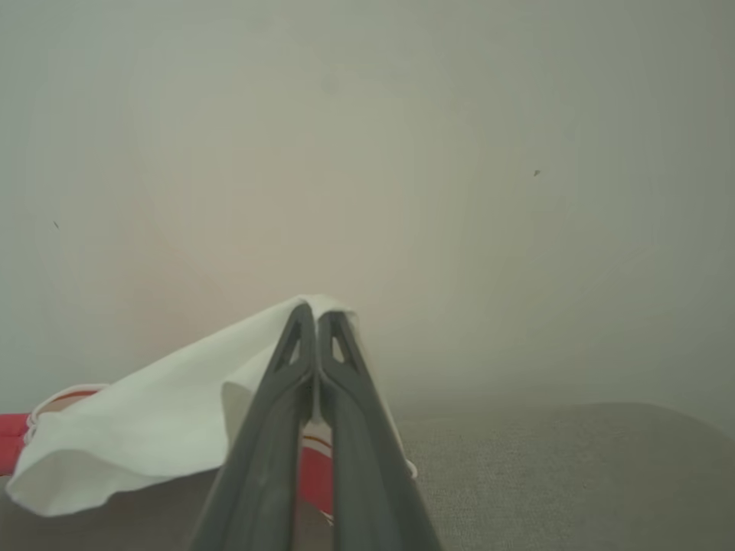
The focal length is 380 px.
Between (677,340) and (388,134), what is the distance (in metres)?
0.43

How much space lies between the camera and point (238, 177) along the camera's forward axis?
0.45 meters

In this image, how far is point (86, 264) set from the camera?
18.85 inches

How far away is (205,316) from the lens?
0.49m

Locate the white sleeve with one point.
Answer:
(161, 416)

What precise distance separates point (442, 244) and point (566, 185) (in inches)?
5.71

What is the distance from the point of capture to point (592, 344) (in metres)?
0.49

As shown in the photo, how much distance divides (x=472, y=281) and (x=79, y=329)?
0.56 metres

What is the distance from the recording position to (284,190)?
44.8 cm

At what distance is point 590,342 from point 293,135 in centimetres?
44.1

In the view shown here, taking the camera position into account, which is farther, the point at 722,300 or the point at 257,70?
the point at 722,300

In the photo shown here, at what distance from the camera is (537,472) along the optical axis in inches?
12.89

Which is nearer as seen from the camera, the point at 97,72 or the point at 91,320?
the point at 97,72

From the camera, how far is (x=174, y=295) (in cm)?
48.7

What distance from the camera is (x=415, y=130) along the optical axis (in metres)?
0.43

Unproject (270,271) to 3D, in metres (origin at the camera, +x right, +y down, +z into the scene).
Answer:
(-0.124, -0.005, 0.475)

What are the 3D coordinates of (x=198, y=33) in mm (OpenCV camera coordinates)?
(-183, -264, 406)
